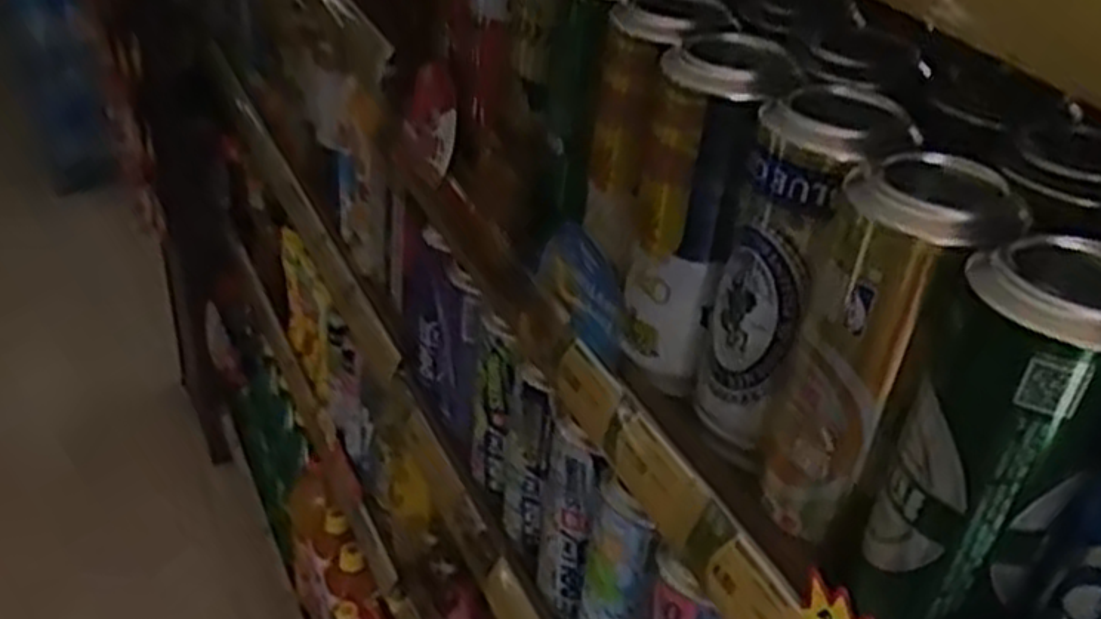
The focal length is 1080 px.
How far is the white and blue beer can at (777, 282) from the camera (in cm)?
46.9
